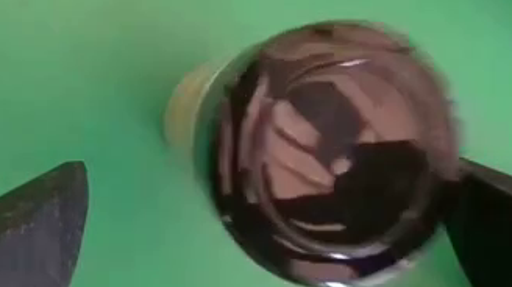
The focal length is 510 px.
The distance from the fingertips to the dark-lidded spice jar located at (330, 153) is 30 mm.
